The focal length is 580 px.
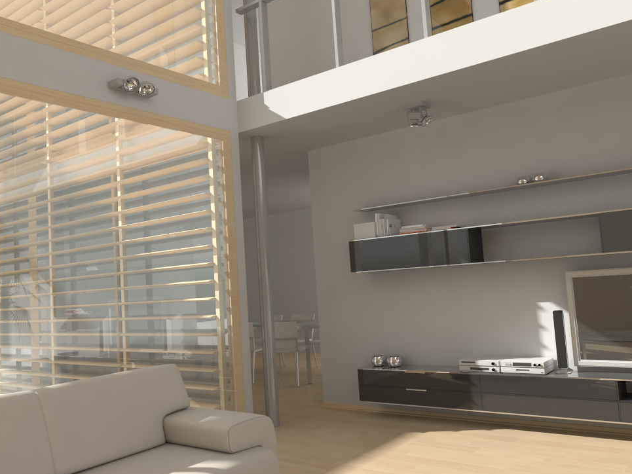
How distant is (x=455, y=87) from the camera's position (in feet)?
14.5

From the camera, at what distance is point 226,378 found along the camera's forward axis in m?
4.94

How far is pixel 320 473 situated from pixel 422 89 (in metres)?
2.88

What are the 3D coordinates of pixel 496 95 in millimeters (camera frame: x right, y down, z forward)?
(1474, -1151, 4713)

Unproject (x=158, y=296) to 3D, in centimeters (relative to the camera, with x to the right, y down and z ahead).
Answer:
(-121, 46, 447)

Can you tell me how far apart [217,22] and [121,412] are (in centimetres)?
361

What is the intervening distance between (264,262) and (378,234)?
1.09 m

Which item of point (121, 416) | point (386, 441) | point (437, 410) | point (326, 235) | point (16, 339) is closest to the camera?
point (121, 416)

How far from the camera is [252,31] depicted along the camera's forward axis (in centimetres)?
557

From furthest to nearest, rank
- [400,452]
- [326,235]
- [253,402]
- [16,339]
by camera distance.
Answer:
[253,402] > [326,235] > [400,452] > [16,339]

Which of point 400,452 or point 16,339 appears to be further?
point 400,452

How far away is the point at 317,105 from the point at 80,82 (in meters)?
1.81

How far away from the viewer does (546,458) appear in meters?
3.91

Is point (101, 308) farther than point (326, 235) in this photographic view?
No

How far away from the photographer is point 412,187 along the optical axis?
18.0 feet

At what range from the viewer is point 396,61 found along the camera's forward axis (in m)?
4.35

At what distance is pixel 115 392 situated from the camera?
3.17 metres

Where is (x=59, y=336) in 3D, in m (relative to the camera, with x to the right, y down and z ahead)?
(-1.68, 0.65, 3.82)

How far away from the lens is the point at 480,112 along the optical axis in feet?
16.7

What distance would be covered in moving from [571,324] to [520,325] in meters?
0.44

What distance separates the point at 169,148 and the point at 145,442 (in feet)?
7.87

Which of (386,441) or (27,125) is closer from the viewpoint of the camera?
(27,125)

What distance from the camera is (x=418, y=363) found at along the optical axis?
5398 millimetres
